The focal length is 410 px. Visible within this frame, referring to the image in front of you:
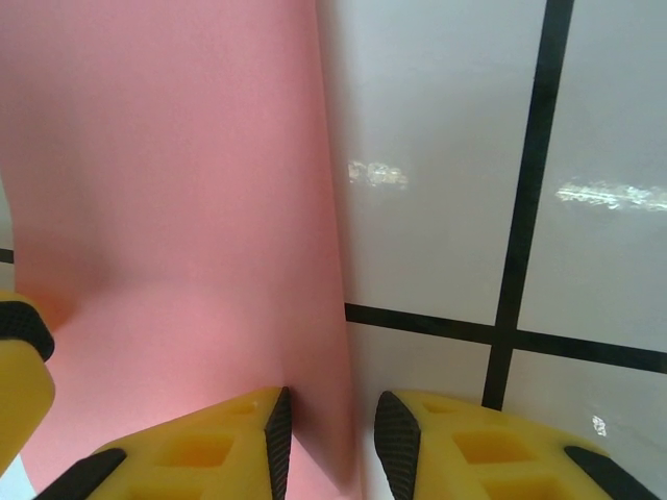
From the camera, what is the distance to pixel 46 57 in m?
0.089

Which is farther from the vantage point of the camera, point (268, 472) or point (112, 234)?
point (112, 234)

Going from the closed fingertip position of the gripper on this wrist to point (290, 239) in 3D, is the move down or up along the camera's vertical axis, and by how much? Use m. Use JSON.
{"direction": "up", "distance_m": 0.037}

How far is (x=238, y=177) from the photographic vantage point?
0.265 feet

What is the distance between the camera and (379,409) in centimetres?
8.7

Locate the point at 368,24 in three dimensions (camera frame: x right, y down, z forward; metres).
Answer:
(0.006, -0.039, 0.070)

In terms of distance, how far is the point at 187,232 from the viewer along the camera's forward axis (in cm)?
8.8

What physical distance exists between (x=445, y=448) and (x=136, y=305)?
7.5 centimetres

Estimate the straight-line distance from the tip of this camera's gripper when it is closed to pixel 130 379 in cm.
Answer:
5.5

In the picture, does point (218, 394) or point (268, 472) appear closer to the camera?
point (268, 472)

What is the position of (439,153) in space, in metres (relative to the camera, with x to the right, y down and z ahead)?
(0.019, -0.018, 0.072)

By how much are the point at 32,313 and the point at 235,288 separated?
0.047 m

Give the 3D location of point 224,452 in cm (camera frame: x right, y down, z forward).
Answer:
(-1.8, 3.3, 6.9)

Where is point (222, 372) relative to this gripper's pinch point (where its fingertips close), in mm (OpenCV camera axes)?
(-28, -7, 2)

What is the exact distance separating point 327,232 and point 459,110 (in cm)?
3.2

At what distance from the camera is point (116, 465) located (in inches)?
2.40

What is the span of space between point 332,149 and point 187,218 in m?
0.035

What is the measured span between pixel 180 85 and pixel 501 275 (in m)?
0.071

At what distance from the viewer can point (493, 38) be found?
0.065m

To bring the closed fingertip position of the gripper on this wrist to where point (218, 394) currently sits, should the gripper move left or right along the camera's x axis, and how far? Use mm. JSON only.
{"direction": "left", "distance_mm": 29}

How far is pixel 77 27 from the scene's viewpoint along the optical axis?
8.5 centimetres

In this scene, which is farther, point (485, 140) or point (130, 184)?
point (130, 184)

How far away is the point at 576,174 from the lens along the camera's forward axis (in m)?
0.066

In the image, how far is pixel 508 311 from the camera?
0.075m
